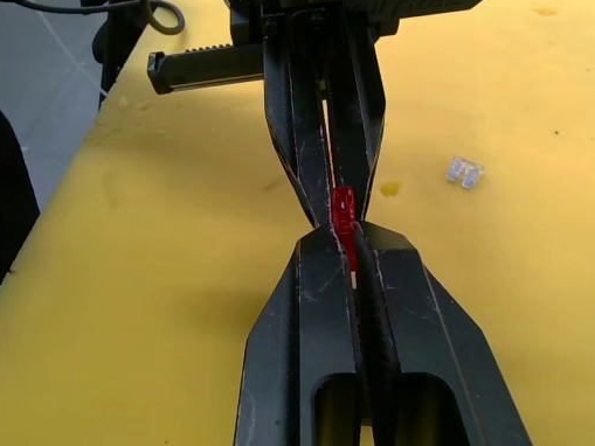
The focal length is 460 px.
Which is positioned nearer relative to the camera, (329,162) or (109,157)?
(329,162)

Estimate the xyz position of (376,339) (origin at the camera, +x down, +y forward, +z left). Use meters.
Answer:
(0.017, 0.069, -0.012)

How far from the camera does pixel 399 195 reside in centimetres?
25.2

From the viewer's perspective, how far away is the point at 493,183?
0.263 metres

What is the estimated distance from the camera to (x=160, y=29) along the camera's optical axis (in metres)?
0.348

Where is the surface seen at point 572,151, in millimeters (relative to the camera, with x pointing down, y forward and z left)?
(-47, 288, -178)

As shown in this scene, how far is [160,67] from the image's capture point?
15.5 centimetres

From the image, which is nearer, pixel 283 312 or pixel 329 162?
pixel 283 312

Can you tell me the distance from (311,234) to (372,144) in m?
0.046

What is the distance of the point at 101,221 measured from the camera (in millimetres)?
229

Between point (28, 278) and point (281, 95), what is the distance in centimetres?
15.2

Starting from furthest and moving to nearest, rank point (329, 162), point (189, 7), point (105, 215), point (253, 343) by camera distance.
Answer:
1. point (189, 7)
2. point (105, 215)
3. point (329, 162)
4. point (253, 343)

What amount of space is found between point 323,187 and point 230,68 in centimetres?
6.5

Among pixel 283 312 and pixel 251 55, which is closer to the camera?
pixel 283 312

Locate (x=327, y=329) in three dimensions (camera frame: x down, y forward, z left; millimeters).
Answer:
(15, 65, -4)

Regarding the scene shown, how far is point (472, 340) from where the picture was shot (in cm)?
6.6

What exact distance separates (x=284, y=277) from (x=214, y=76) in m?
0.102

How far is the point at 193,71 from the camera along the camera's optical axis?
0.155 metres

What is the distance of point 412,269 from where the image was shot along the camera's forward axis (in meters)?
0.074

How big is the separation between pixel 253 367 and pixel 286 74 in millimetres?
94

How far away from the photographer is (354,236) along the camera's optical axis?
0.092 metres

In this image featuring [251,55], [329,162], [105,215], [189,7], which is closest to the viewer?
[329,162]

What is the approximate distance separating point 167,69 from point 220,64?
0.019 m
